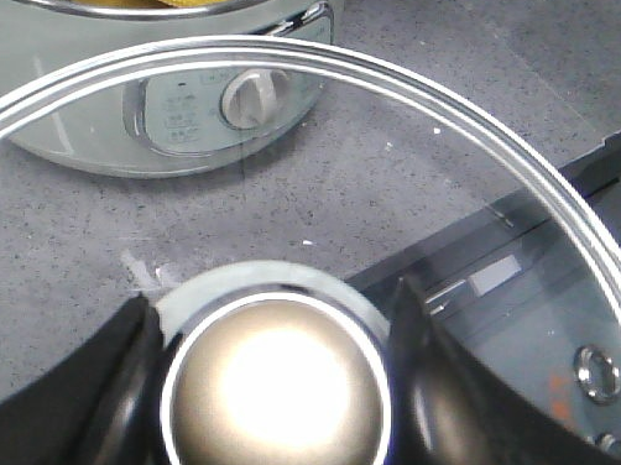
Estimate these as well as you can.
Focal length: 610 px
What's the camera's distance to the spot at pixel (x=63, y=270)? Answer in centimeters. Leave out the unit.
33.6
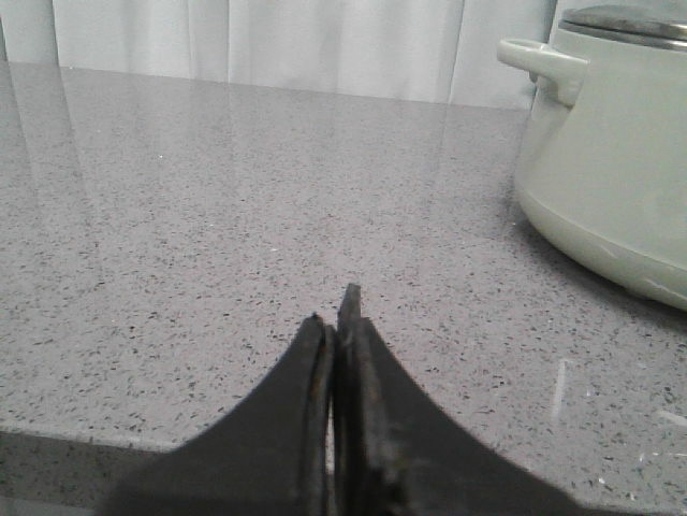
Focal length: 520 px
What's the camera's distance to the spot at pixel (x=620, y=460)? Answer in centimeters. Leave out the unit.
19.5
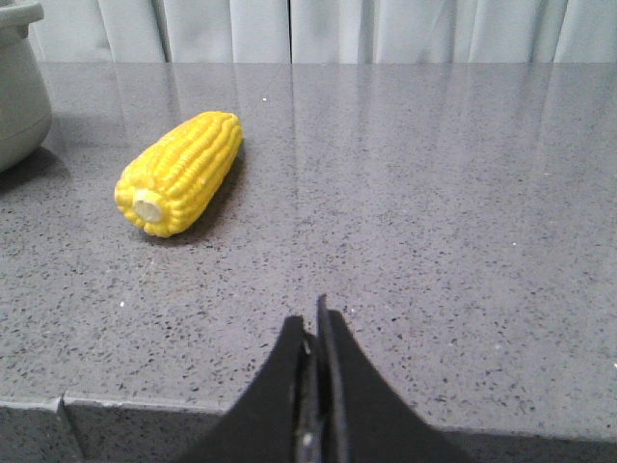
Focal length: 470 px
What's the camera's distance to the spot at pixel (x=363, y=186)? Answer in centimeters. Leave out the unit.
35.4
